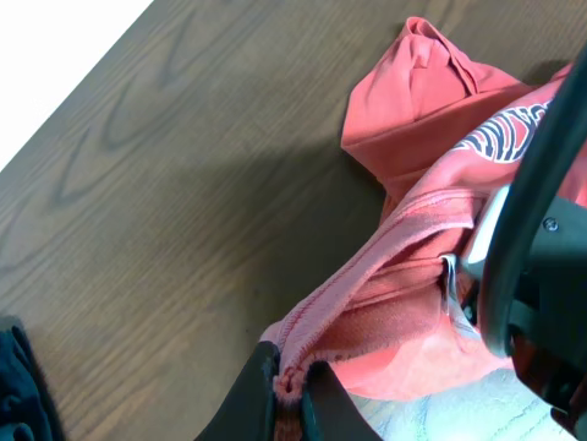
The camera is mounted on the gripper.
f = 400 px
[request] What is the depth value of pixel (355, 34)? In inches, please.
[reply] ~17.4 in
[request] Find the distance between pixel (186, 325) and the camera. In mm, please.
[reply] ~399 mm
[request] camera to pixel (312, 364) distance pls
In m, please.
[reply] ~0.078 m
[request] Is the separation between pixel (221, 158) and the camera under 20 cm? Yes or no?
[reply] no
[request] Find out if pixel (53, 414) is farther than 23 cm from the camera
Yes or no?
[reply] yes
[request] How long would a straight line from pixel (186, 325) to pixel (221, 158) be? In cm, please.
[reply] ~18.1 cm
